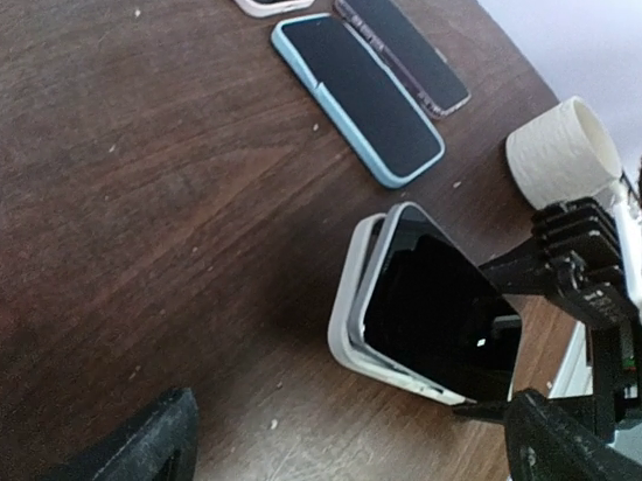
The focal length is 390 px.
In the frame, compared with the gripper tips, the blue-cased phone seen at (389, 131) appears higher.
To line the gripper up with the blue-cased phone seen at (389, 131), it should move 2.5 centimetres right and 2.7 centimetres up.
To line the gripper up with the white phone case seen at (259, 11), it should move 7.2 centimetres left and 11.6 centimetres up.
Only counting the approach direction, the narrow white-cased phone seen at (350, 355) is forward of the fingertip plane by 4.9 centimetres.
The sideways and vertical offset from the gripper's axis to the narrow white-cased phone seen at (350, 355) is 0.1 centimetres left and 2.6 centimetres down.
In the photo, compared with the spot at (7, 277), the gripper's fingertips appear lower.
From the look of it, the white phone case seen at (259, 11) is 26.8 centimetres from the camera.
